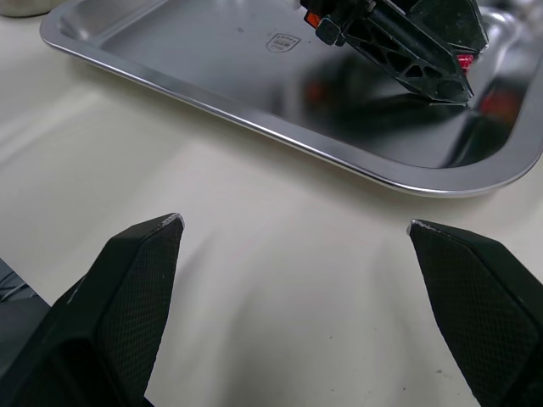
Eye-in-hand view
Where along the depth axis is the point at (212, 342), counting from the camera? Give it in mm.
126mm

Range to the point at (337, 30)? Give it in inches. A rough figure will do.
7in

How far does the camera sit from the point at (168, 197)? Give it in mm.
167mm

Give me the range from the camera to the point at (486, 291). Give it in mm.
67mm

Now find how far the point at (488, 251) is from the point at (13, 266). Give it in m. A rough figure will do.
0.19m

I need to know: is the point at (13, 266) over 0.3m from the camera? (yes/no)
no

